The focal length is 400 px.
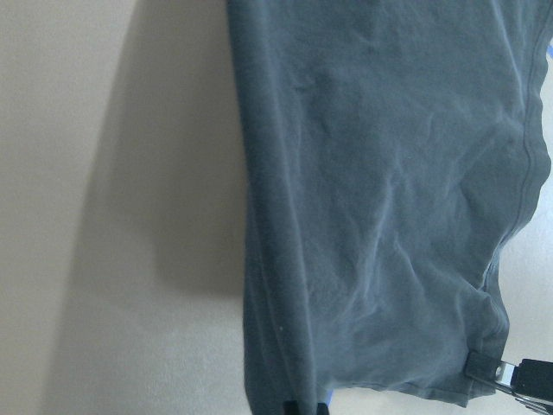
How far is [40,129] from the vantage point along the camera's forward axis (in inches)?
6.90

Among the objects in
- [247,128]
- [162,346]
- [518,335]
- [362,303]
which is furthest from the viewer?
[518,335]

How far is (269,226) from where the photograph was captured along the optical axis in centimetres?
16.9

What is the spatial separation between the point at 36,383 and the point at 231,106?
0.164m

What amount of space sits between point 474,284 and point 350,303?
0.145 metres

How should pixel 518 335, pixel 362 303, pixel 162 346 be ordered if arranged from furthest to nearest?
pixel 518 335 → pixel 362 303 → pixel 162 346

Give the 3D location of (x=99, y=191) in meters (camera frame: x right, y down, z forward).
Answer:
(-0.084, -0.009, 0.190)

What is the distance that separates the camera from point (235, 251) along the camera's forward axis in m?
0.232

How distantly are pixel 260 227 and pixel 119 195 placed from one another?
0.245ft

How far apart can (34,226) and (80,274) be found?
3.0cm

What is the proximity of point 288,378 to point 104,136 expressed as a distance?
0.136m

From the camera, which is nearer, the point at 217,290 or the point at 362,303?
the point at 217,290

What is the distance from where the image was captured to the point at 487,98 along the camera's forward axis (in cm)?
34.0

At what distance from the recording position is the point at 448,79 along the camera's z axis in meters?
0.312

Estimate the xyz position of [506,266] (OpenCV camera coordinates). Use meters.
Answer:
(0.229, 0.057, 0.401)

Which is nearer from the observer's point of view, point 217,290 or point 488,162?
point 217,290

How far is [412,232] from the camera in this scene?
304mm

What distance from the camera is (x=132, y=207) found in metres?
0.199

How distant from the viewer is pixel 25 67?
170 millimetres

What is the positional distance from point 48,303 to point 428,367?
0.965ft

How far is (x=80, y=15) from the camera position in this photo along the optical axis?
180mm

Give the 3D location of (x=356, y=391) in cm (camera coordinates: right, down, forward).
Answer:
(6.1, 13.8, 30.6)
